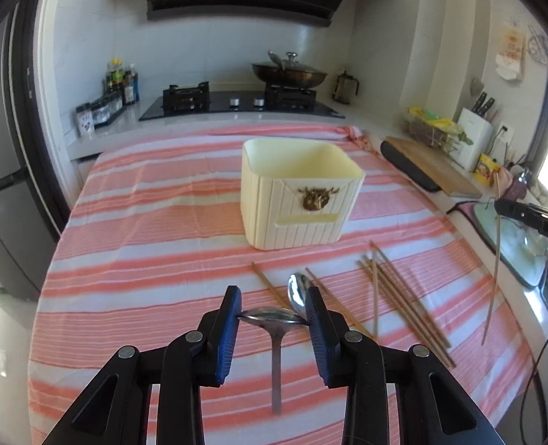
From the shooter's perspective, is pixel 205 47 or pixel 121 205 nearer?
pixel 121 205

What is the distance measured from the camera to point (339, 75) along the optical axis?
1124 mm

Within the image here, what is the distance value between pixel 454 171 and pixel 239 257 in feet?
2.403

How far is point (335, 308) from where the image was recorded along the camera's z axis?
0.282 meters

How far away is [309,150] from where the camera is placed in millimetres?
384

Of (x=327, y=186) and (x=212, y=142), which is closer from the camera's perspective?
(x=327, y=186)

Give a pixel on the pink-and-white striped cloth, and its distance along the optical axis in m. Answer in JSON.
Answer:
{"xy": [154, 256], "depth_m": 0.306}

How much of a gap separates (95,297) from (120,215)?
0.175 metres

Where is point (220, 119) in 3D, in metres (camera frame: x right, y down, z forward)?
(-0.159, -0.314, 0.636)

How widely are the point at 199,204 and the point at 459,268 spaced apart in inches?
21.21

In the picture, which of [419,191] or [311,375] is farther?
[419,191]

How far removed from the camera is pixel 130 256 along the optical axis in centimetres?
29.8

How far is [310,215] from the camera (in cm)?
31.8

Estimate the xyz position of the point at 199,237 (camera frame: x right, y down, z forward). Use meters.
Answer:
(-0.116, 0.023, 0.347)

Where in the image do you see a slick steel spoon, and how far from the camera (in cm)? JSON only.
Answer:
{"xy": [272, 318], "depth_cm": 10.4}

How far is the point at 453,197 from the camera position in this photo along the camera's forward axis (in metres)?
0.458

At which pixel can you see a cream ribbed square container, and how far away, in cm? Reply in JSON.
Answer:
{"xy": [296, 208], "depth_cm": 30.3}

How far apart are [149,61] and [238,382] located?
1.295 metres

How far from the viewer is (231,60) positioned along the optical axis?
95.7 cm

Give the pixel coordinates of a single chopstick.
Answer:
(495,271)

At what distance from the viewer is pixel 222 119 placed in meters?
0.633
